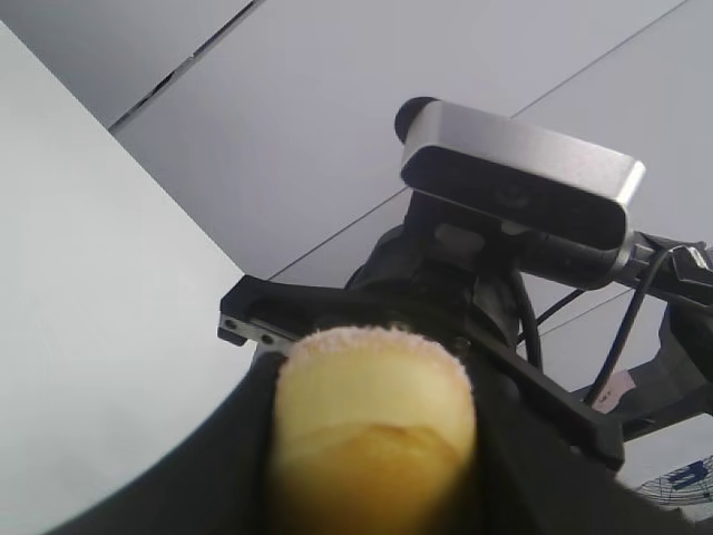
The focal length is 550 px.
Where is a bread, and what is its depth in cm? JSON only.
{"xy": [374, 439], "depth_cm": 8.0}
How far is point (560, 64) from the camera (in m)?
0.777
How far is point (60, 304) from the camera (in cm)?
46.3
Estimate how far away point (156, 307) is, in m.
0.559
